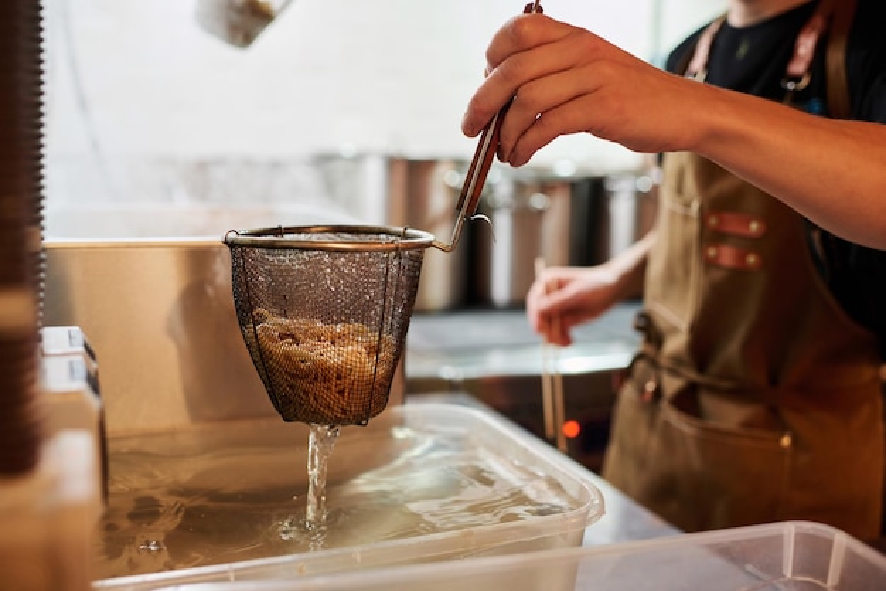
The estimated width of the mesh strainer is 14.0 cm.
